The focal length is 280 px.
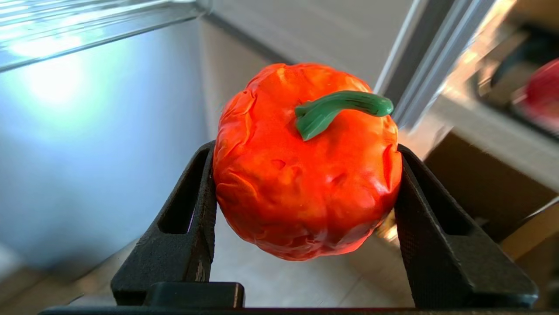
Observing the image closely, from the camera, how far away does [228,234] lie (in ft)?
3.677

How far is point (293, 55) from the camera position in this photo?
43.1 cm

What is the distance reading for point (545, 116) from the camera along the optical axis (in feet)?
1.203

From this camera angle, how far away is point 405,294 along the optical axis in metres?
1.046

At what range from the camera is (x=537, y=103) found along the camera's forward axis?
0.373 metres
